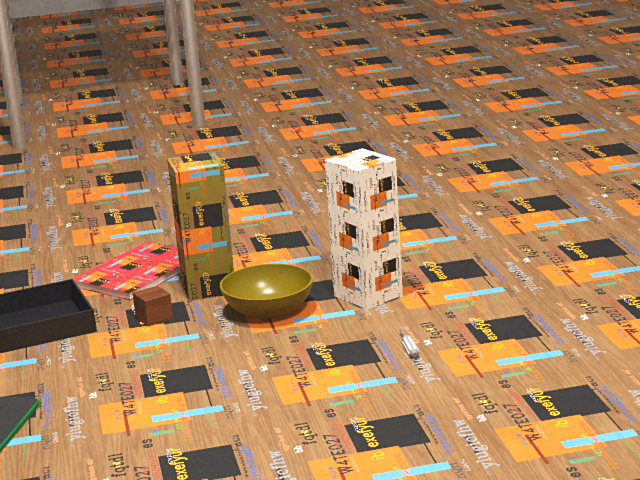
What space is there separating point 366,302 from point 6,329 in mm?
508

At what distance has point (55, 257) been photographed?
7.385 feet

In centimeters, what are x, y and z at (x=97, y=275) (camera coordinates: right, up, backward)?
(-34.6, -5.5, -213.1)

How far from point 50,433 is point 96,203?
86.8 cm

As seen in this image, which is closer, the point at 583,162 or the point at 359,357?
the point at 359,357

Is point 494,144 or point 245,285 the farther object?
point 494,144

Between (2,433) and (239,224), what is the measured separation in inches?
29.76

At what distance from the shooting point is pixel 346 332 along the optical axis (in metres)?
1.901

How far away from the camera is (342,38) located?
11.885 feet

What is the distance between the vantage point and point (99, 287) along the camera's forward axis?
2093 millimetres

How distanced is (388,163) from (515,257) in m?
0.314

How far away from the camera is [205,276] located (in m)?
2.034

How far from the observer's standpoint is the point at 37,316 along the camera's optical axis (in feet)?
6.626

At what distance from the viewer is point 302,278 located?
6.593 ft

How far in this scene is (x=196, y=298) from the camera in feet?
6.701

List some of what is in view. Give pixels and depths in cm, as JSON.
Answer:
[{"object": "book", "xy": [132, 271], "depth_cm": 213.7}, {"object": "screwdriver", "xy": [409, 345], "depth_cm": 181.9}]

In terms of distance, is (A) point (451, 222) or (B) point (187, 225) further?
(A) point (451, 222)

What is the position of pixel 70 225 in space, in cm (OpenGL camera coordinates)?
(-43.6, 2.5, -239.2)
